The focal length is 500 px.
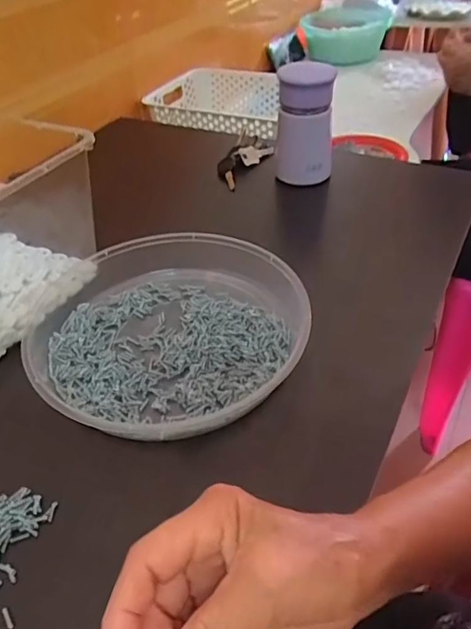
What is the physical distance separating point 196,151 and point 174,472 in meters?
0.57

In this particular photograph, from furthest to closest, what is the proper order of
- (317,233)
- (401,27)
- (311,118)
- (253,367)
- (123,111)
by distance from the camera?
(401,27)
(123,111)
(317,233)
(311,118)
(253,367)

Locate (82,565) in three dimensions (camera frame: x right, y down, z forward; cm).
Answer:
(-9.5, 15.5, 31.1)

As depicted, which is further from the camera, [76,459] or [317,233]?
[317,233]

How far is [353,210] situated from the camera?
0.72 metres

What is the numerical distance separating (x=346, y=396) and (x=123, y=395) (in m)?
0.18

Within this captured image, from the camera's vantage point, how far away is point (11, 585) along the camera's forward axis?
301 mm

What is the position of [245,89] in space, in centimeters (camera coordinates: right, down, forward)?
(2.0, -46.6, 103.8)

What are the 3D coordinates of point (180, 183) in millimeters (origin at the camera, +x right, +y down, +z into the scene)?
(-89, -212, 811)

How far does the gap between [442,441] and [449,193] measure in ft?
2.25

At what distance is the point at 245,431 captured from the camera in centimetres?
37.6

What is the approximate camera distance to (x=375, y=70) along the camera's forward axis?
1.39m

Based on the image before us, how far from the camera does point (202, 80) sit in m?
1.06

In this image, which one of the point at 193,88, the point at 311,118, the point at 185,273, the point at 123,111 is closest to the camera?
the point at 185,273

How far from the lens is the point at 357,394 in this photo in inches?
15.61

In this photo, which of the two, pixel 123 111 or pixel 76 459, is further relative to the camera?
pixel 123 111

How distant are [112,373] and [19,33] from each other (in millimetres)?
510

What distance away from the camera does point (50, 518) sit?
33.0 cm

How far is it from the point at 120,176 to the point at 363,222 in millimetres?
403

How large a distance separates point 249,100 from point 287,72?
513 millimetres

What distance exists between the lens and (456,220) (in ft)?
2.39

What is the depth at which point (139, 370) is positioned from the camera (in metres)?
0.42

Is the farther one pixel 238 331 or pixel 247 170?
pixel 247 170
